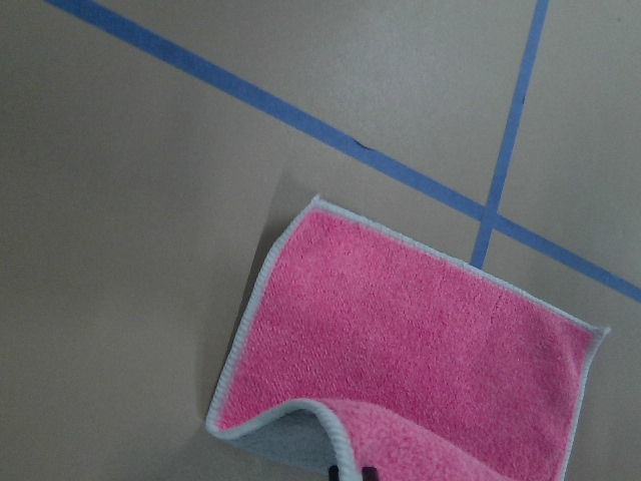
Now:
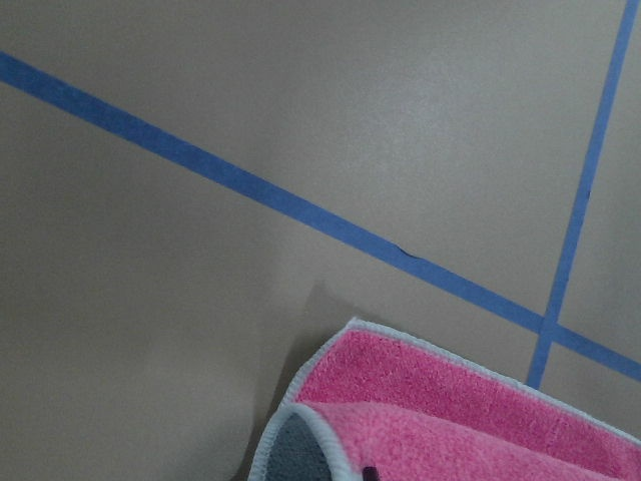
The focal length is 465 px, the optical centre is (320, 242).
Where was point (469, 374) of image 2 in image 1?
[420, 254]
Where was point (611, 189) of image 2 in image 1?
[543, 96]
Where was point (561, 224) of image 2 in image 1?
[499, 125]
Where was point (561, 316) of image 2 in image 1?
[500, 206]
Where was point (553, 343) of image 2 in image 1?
[493, 229]
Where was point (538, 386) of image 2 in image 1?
[481, 266]
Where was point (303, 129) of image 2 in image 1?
[264, 28]
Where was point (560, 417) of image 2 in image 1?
[502, 293]
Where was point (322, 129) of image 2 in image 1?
[280, 29]
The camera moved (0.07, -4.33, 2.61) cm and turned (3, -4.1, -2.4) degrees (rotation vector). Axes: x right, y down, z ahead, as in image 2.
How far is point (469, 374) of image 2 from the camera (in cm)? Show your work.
Same point in image 1: (420, 254)
Lens distortion: small
With the camera's turn undone = (420, 254) rotated by (-3, 4.1, 2.4) degrees = (455, 284)
Shift in y = 284 - 374 = -90 px
Pixels from centre = 284 - 242 = 42 px
Depth = (focal length * move down - pixels from centre * move ahead) / shift = (465 * (-4.33) - 42 * 2.61) / (-90) = (-2013.45 - 109.62) / (-90) = -2123.07 / (-90) = 23.6 cm
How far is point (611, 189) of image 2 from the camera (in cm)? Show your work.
Same point in image 1: (543, 96)
Lens distortion: small
With the camera's turn undone = (543, 96) rotated by (-3, 4.1, 2.4) degrees = (587, 128)
Shift in y = 128 - 189 = -61 px
Pixels from centre = 128 - 242 = -114 px
Depth = (focal length * move down - pixels from centre * move ahead) / shift = (465 * (-4.33) - (-114) * 2.61) / (-61) = (-2013.45 - (-297.54)) / (-61) = -1715.91 / (-61) = 28.1 cm
